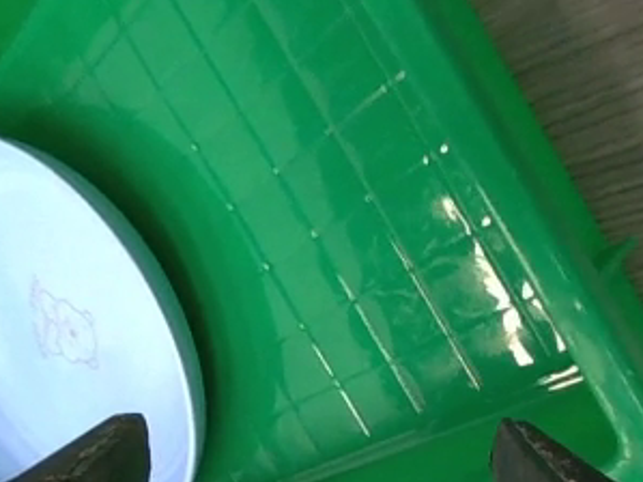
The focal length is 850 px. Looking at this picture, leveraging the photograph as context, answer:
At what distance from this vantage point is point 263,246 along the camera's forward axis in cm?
31.3

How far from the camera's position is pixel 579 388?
0.25 meters

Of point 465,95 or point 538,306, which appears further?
point 538,306

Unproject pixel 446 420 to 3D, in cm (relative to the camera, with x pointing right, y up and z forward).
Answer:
(4.3, -6.2, 28.8)

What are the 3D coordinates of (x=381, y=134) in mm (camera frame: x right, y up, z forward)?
(19, 33, 271)

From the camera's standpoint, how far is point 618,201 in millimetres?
236

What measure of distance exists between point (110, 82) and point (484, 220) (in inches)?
6.27

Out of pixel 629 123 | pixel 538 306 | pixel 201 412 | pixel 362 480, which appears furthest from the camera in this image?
pixel 201 412

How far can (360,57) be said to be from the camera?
0.876 feet

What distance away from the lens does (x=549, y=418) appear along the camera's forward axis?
0.801ft

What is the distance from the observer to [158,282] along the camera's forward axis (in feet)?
1.04

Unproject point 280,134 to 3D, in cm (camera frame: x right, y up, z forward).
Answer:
(-1.4, 3.6, 29.3)

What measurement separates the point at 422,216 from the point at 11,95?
19.6 cm

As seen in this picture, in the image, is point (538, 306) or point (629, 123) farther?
point (538, 306)

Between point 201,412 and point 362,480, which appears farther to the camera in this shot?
point 201,412

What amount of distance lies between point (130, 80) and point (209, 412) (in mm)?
139

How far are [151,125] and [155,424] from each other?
0.436 ft

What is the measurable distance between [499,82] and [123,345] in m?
0.21

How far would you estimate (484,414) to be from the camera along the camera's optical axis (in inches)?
10.91

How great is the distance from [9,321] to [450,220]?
0.24m

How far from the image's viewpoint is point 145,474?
14.4 cm

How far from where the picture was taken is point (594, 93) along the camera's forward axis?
0.23 metres

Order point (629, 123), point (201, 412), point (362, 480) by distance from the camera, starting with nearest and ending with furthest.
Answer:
point (629, 123), point (362, 480), point (201, 412)
